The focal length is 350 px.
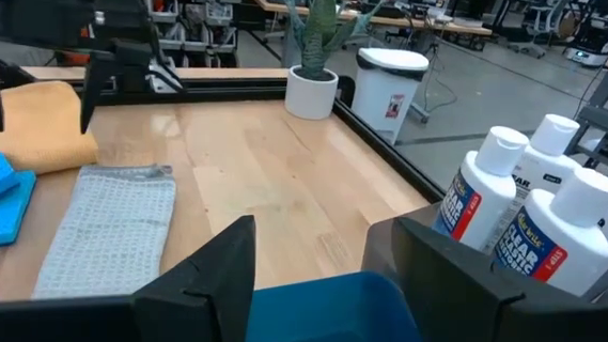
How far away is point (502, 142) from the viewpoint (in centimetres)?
25.0

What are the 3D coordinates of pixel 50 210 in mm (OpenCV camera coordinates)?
(-275, 42, 366)

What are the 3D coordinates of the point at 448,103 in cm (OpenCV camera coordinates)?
(143.5, -67.6, 347.0)

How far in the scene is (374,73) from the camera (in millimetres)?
2128

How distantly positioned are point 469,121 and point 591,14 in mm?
4065

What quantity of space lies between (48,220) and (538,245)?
0.442 m

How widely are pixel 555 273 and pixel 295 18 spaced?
528 millimetres

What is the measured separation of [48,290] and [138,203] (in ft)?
0.397

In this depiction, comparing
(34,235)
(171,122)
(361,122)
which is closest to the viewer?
(34,235)

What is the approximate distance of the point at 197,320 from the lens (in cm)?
5.3

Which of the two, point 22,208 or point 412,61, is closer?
point 22,208

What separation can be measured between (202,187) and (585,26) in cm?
705.0

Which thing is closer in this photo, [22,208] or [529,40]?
[22,208]

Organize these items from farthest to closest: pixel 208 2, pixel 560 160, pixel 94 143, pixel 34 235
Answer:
pixel 208 2 → pixel 94 143 → pixel 34 235 → pixel 560 160

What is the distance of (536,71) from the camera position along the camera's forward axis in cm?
518.6

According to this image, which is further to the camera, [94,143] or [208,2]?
[208,2]

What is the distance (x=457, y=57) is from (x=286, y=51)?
356.1 cm

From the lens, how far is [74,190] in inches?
14.93

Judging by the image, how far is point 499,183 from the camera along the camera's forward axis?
25.4 centimetres

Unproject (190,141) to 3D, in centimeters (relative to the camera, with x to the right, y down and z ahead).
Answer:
(-17.4, -4.5, 52.7)

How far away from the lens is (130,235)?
0.335 meters

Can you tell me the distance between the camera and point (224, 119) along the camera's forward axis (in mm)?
605

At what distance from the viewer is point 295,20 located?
0.597 m
